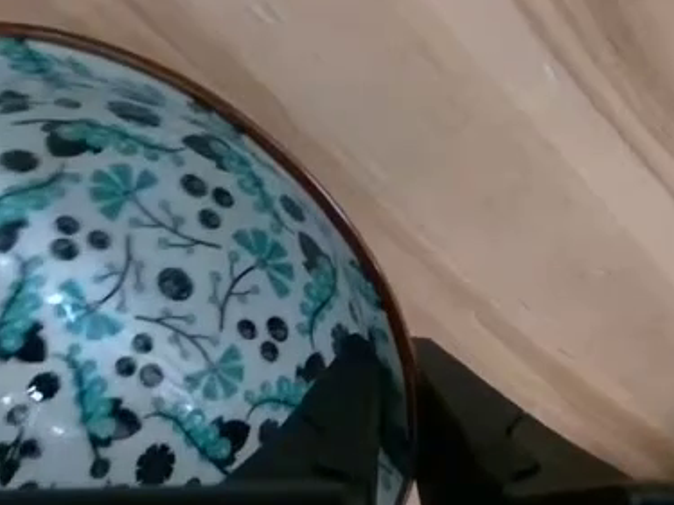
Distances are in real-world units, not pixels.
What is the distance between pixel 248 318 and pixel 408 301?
7.0cm

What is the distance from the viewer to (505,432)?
0.067 metres

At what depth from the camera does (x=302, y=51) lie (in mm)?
154

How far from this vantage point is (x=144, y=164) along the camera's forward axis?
0.424 ft

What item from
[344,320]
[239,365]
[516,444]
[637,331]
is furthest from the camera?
[637,331]

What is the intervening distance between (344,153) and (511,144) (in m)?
0.047

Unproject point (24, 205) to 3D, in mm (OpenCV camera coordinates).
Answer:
(-72, -11, 134)

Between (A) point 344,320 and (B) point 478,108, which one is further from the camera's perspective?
(B) point 478,108

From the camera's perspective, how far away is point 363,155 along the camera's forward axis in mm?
167

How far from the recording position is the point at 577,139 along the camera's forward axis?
16.4 cm

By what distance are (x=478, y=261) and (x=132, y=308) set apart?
0.342ft

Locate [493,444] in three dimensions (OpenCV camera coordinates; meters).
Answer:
(0.017, 0.021, 0.064)

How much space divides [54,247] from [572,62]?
0.140 meters

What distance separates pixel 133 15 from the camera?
150mm

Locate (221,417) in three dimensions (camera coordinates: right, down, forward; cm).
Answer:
(-2.8, 4.1, 14.2)

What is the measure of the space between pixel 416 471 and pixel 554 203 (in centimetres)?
11.2

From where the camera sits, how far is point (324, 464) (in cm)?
6.0

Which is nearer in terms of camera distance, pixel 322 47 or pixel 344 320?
pixel 344 320

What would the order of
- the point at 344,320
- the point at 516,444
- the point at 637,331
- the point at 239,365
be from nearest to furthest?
the point at 516,444 → the point at 344,320 → the point at 239,365 → the point at 637,331

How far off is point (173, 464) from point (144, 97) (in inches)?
3.45

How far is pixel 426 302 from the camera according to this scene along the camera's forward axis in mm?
192

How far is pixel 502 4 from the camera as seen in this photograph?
0.481 feet

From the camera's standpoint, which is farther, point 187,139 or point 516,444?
point 187,139
